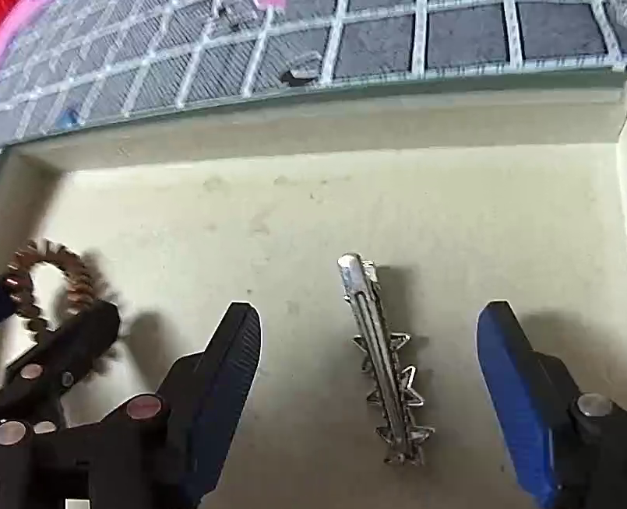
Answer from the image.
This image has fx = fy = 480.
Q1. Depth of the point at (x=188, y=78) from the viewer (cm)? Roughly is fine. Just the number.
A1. 23

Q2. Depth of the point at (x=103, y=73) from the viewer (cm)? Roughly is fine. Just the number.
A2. 26

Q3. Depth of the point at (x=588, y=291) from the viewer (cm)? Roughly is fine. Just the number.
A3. 12

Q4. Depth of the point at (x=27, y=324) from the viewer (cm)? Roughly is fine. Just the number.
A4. 18

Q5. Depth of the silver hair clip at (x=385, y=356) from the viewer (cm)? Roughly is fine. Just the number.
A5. 13

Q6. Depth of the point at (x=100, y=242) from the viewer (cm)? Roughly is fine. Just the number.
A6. 20

